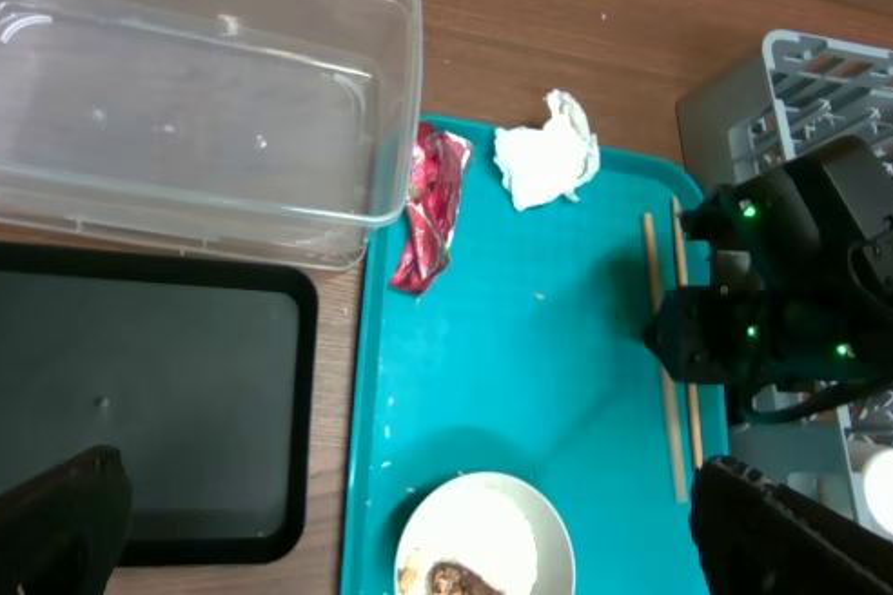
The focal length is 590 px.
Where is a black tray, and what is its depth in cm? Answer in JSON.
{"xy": [42, 351], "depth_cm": 38.2}
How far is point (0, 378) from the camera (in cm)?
37.2
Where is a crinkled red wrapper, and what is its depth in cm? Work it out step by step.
Location: (441, 153)
Endpoints: (414, 293), (446, 133)
Size in pixels = √((446 - 414)² + (293 - 133)²) = 163 px
Actual size ≈ 12.9 cm
Distance = focal length · actual size / size in pixels = 590 · 12.9 / 163 = 46.7 cm
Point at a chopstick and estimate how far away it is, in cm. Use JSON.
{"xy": [648, 220], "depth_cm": 52.3}
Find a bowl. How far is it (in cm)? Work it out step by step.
Location: (481, 497)
Endpoints: (403, 533), (567, 533)
Size in pixels = 567 - 403 = 164 px
Actual size ≈ 11.0 cm
Distance = focal length · actual size / size in pixels = 590 · 11.0 / 164 = 39.6 cm
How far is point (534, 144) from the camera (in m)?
0.48
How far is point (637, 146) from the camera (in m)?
0.55
